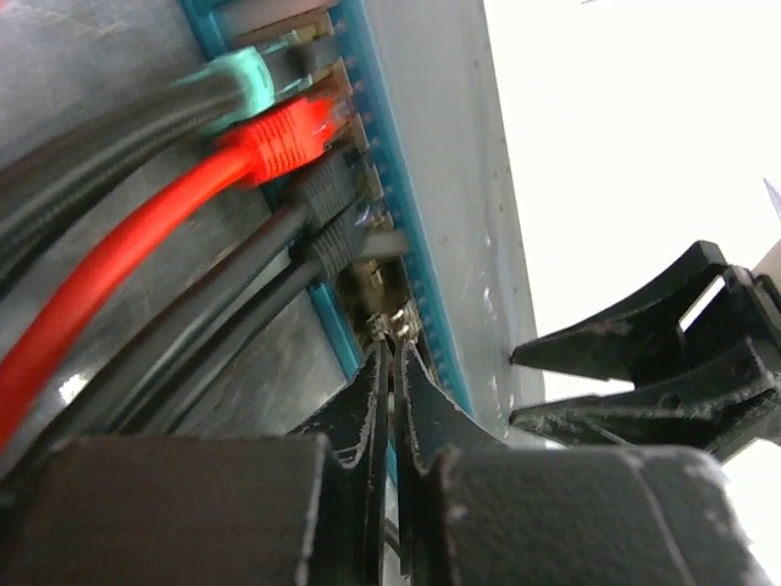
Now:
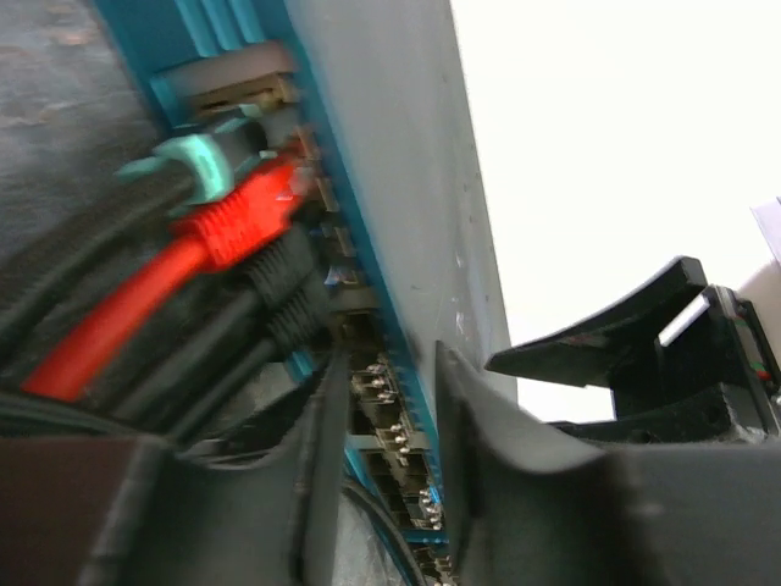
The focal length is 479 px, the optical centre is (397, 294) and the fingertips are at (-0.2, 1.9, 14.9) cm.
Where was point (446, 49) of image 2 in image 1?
[482, 41]
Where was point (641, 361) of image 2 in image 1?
[663, 350]
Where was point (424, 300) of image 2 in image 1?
[454, 260]
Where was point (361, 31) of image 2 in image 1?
out of view
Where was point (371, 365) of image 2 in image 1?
[400, 310]
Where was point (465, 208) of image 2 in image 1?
[495, 193]
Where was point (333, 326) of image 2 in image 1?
[361, 275]
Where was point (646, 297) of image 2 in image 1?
[668, 279]
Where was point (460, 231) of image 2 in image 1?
[490, 214]
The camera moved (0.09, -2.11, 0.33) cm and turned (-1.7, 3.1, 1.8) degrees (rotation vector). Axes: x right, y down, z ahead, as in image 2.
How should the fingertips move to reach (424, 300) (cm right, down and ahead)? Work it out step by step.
In image 1: (454, 260)
Lens distortion: small
Without the rotation = (454, 260) rotated by (1.7, -3.1, -1.8) degrees = (427, 245)
Disparity in y = 245 - 300 = -55 px
Pixels from centre = 245 - 294 = -49 px
Depth = (focal length · move down - pixels from centre · move ahead) / disparity = (479 · (-2.11) - (-49) · 0.33) / (-55) = (-1010.69 - (-16.17)) / (-55) = -994.52 / (-55) = 18.1 cm
Right of the camera = (x - centre x) · depth / focal length = (424 - 397) · 18.1 / 479 = 1.0 cm
Down from the camera = (y - centre y) · depth / focal length = (300 - 294) · 18.1 / 479 = 0.2 cm
Offset = (right, down, depth) - fingertips = (1.0, 0.2, 18.1) - (-0.2, 1.9, 14.9) = (1.2, -1.7, 3.2) cm
Between the fingers? no
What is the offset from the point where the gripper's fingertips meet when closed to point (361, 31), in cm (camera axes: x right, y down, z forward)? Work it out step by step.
In image 1: out of view, so can't triangulate
Depth by eye ≈ 13.7 cm
Right of the camera = (x - centre x) · depth / focal length = (361 - 397) · 13.7 / 479 = -1.0 cm
Down from the camera = (y - centre y) · depth / focal length = (31 - 294) · 13.7 / 479 = -7.5 cm
Offset = (right, down, depth) - fingertips = (-1.0, -7.5, 13.7) - (-0.2, 1.9, 14.9) = (-0.8, -9.4, -1.2) cm
Between the fingers? no
